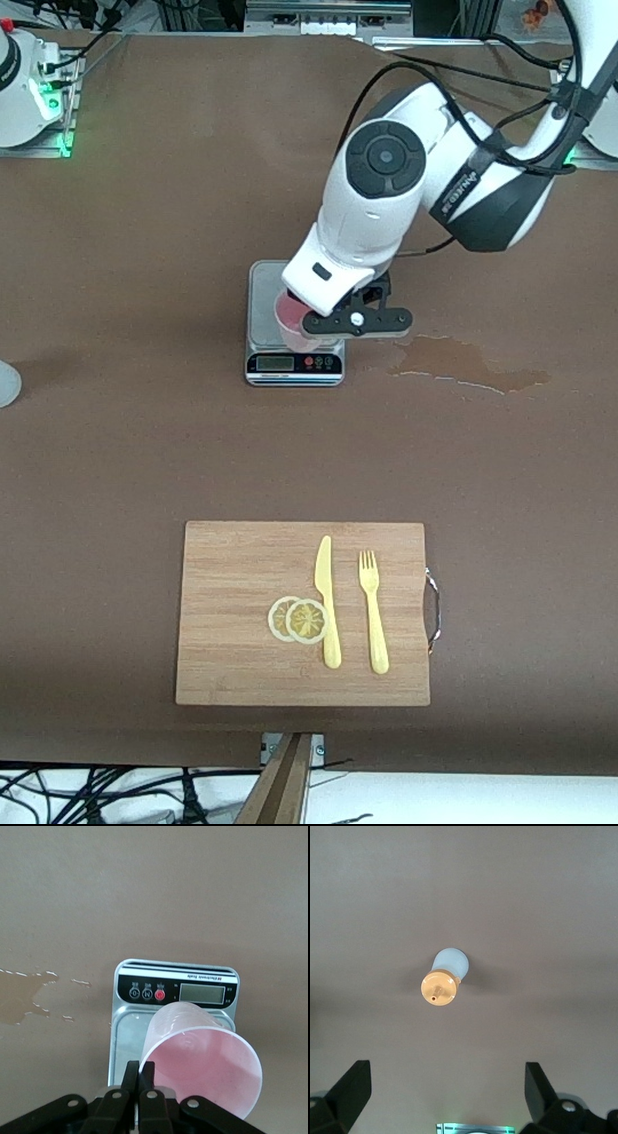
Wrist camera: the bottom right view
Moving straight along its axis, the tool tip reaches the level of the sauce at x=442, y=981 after 0.224 m.
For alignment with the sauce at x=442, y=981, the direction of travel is left.
